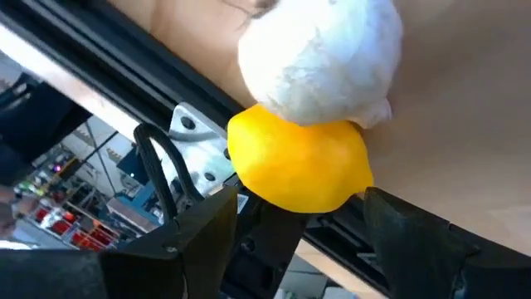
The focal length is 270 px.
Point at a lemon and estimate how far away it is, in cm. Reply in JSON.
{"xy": [299, 166], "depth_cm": 10.3}
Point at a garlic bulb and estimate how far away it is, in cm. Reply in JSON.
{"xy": [319, 57], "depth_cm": 6.4}
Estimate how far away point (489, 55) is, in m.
0.08
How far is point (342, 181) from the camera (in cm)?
10.8
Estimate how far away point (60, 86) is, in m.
0.28
